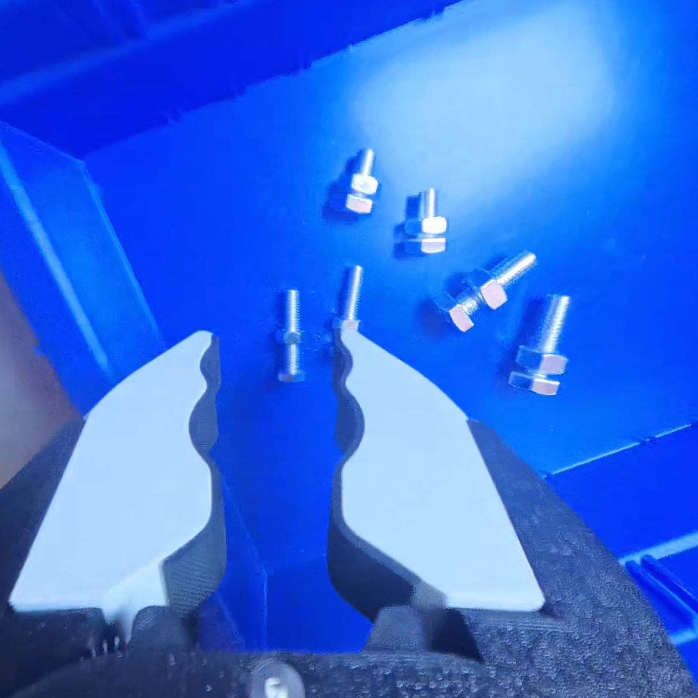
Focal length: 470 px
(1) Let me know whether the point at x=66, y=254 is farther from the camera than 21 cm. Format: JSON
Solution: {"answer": false}
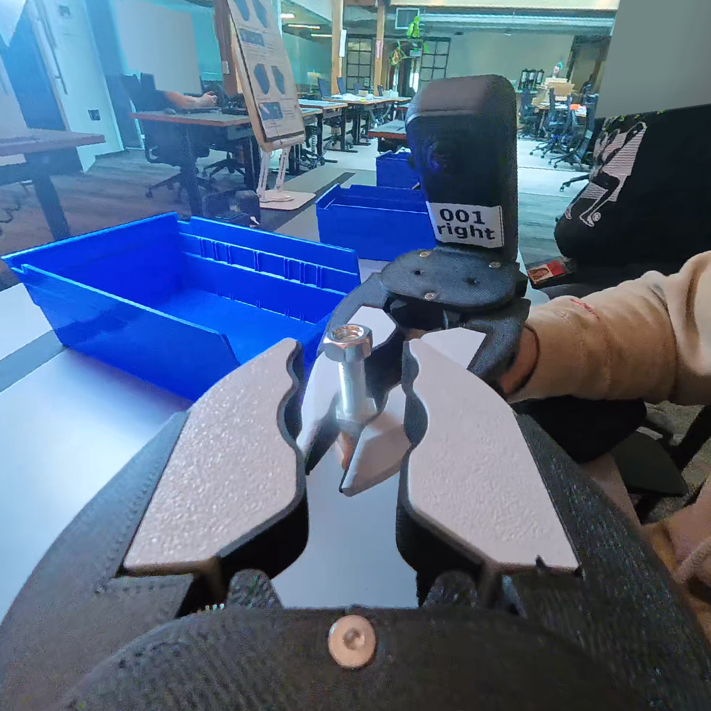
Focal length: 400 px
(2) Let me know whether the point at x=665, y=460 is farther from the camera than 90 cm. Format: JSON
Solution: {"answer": false}
